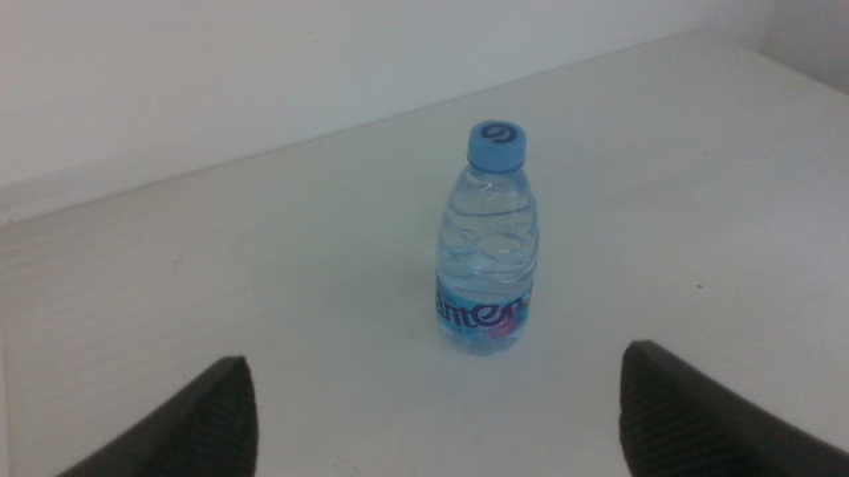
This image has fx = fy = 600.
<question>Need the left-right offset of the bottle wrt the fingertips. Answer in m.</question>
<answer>0.03 m right.</answer>
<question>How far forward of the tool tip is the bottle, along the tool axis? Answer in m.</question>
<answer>0.23 m.</answer>
